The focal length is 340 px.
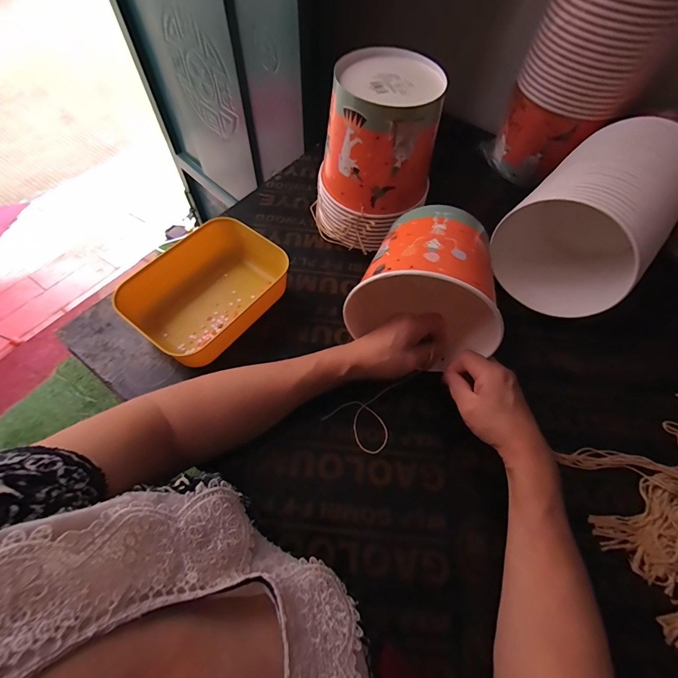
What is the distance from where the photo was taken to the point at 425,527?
1.161 feet

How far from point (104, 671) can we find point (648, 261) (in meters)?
0.590

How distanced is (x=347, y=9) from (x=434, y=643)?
2.766 feet

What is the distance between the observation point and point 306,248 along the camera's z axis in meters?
0.521

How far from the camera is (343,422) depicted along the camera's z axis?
397 millimetres

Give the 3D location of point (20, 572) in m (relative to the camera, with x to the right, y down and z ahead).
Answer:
(-0.149, 0.110, 0.160)

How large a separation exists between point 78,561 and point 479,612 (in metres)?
0.331

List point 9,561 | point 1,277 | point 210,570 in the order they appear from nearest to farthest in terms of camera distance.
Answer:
1. point 9,561
2. point 210,570
3. point 1,277

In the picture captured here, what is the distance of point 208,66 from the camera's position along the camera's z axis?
747 millimetres

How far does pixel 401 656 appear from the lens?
0.992ft

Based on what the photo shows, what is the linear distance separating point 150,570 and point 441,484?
11.18 inches

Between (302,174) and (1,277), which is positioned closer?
(302,174)

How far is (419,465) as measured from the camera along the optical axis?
0.382 meters

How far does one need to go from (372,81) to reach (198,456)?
462 mm

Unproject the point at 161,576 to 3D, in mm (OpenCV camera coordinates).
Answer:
(-105, 141, 203)

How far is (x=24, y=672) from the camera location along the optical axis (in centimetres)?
14.3

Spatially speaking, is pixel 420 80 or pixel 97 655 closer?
pixel 97 655

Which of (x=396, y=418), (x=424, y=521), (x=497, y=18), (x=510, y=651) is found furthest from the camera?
(x=497, y=18)

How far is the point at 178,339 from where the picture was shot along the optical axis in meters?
0.438

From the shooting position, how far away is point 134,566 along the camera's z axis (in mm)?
194

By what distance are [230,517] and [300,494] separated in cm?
10.4

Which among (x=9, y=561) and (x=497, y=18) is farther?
(x=497, y=18)

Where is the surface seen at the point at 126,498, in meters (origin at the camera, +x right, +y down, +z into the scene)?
(-0.142, 0.107, 0.229)
